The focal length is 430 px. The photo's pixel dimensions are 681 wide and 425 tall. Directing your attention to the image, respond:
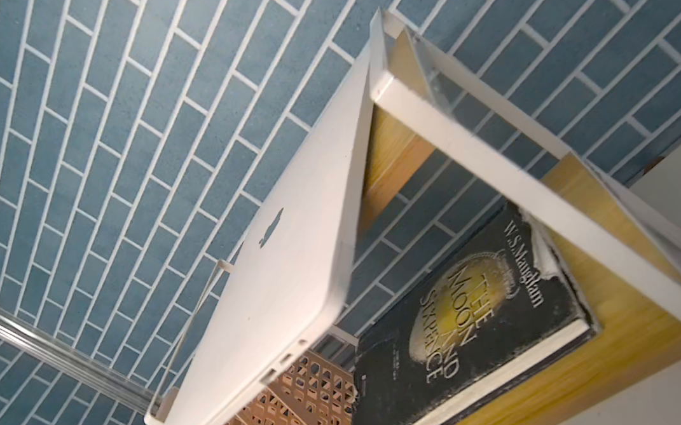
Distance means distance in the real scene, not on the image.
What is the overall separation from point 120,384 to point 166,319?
8.43 inches

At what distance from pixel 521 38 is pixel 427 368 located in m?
0.367

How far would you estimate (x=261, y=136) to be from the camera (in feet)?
1.912

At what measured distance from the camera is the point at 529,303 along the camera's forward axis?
31.3 centimetres

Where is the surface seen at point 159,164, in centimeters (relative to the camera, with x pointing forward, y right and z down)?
(60.4, -26.7, -6.6)

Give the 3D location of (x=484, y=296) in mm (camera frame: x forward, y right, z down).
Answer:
(359, 110, 64)

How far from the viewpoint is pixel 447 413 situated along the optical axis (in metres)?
0.330

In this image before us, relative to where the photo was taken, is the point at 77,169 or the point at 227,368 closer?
the point at 227,368

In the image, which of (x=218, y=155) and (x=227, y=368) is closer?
(x=227, y=368)

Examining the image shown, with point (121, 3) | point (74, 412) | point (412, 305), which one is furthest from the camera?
point (74, 412)

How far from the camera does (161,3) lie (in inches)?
20.03

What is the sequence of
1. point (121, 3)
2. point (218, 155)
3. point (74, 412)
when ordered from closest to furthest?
point (121, 3), point (218, 155), point (74, 412)

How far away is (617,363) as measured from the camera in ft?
0.873

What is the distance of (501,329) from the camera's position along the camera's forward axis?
0.321m

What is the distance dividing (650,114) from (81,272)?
849 mm

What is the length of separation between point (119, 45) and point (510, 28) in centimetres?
46.4

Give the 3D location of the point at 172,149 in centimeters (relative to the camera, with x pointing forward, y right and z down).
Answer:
(59.3, -24.2, -8.3)

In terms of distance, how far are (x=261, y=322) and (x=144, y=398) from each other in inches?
31.13

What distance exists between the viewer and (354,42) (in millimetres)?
528

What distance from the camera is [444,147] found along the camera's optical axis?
7.73 inches

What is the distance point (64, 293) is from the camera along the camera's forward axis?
72.5 cm

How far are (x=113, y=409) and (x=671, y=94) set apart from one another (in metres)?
0.986

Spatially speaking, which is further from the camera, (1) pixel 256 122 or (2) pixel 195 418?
(1) pixel 256 122
